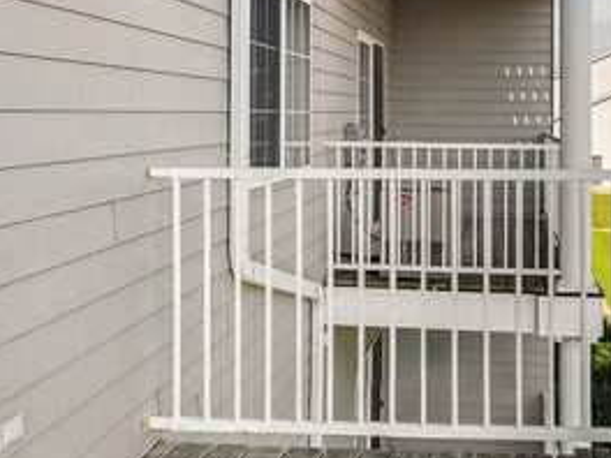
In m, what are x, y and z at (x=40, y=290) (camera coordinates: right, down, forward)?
(-0.70, 0.16, 2.55)

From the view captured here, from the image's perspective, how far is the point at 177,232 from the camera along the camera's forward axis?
3207 millimetres

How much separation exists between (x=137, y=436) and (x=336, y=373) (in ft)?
14.2

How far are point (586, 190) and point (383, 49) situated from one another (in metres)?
4.30

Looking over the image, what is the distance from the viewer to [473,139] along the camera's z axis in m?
9.04

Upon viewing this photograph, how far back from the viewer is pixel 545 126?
898 cm

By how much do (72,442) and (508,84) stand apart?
7130 millimetres

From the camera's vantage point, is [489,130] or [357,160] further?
[489,130]

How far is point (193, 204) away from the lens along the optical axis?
12.2 ft

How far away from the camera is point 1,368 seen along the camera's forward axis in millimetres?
2383

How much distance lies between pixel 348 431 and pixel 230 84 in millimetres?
1784

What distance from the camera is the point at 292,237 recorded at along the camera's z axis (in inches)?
213

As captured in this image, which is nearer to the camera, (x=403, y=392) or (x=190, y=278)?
(x=190, y=278)

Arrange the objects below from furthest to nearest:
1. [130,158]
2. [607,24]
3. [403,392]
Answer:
1. [403,392]
2. [607,24]
3. [130,158]

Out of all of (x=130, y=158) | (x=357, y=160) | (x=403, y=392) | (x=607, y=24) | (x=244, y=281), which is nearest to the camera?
(x=130, y=158)

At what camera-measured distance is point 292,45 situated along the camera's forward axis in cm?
551

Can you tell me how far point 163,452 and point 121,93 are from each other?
4.11 feet

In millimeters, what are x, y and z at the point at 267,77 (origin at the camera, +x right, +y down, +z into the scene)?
(-196, -831, 4871)

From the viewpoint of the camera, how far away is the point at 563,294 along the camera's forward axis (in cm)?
490

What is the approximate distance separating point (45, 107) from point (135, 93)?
2.01 feet

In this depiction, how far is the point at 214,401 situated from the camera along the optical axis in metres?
4.25

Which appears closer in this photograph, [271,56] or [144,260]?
[144,260]

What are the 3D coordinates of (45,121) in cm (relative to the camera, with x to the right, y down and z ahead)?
(-69, -30, 253)
